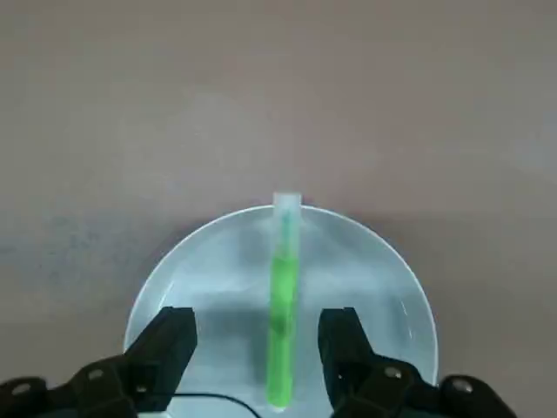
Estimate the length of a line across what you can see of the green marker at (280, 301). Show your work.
Real size ~ 1.6 cm
Edges: (269, 301), (296, 302)
Size in pixels = sqrt((296 - 269)**2 + (302 - 301)**2) = 27 px
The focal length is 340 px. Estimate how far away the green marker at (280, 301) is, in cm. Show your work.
Depth = focal length * real size / size in pixels = 340 * 1.6 / 27 = 20.1 cm
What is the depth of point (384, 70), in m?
0.214
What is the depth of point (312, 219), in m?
0.199
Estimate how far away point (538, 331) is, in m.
0.224
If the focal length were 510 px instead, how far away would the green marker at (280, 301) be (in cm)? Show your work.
Depth = focal length * real size / size in pixels = 510 * 1.6 / 27 = 30.2 cm
